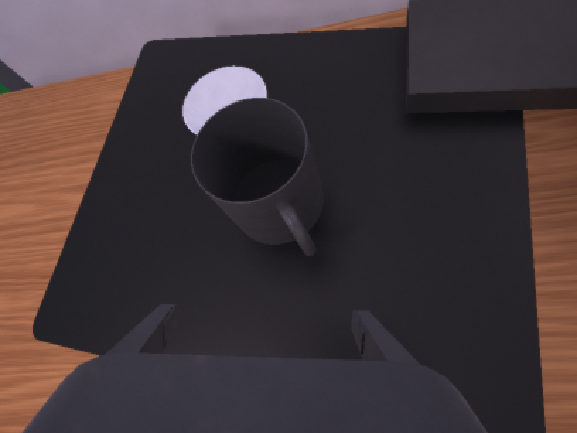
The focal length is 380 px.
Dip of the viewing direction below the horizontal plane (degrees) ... 67
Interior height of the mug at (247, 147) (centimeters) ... 9.9
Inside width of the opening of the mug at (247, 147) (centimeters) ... 8.8
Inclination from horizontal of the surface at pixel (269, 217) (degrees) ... 90
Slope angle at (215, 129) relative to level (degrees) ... 90
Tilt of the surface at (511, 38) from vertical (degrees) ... 90
